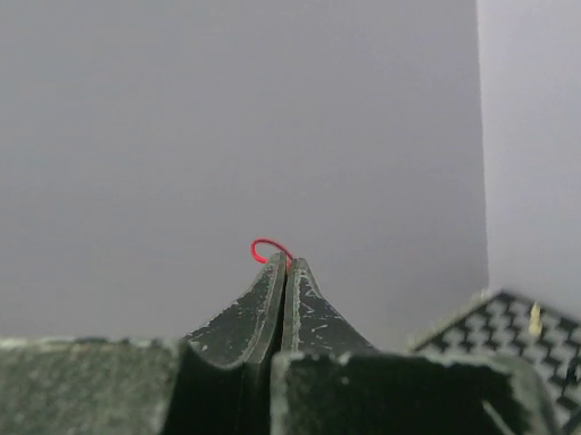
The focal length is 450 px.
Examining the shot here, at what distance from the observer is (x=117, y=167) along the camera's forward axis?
2.096 feet

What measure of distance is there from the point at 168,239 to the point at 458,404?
2.287 ft

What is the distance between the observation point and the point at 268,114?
2.368 feet

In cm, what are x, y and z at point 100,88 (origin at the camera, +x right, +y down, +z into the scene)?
(-25.5, -17.5, 60.4)

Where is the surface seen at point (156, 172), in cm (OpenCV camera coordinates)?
(-19.8, -6.7, 66.5)

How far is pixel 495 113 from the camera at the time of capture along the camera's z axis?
916 mm

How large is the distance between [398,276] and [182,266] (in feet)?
1.535

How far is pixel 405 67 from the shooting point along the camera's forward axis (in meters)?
0.823

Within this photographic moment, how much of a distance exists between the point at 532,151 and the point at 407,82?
0.975 feet

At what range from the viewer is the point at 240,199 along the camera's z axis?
73.8 centimetres

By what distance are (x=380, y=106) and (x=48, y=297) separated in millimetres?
627

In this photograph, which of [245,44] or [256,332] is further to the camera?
[245,44]

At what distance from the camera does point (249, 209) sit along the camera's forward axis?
2.461 feet

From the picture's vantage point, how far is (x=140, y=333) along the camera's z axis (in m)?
0.716

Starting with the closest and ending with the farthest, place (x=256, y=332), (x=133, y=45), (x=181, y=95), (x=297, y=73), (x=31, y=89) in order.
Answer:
1. (x=256, y=332)
2. (x=31, y=89)
3. (x=133, y=45)
4. (x=181, y=95)
5. (x=297, y=73)

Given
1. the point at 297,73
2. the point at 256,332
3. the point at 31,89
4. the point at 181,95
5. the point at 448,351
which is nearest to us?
the point at 256,332

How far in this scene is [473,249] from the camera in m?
1.046

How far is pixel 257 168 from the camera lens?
2.421 ft

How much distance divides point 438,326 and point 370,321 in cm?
19.6

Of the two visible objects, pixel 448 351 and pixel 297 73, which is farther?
pixel 448 351

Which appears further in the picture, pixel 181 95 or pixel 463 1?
pixel 463 1

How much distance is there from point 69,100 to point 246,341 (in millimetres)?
611

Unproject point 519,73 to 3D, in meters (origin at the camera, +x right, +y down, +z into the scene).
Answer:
(0.445, -0.281, 0.839)
